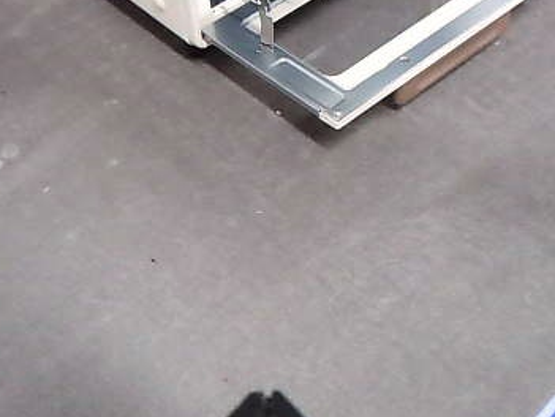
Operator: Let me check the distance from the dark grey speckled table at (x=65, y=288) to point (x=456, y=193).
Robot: About 28.7 cm
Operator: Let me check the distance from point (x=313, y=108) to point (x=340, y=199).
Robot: About 7.0 cm
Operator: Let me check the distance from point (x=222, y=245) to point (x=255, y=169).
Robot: About 7.5 cm
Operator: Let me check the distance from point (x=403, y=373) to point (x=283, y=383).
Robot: About 7.4 cm
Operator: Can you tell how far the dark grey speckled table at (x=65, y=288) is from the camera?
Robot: About 49.2 cm
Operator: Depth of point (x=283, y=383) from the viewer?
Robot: About 43.7 cm
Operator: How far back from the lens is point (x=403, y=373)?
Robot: About 43.6 cm
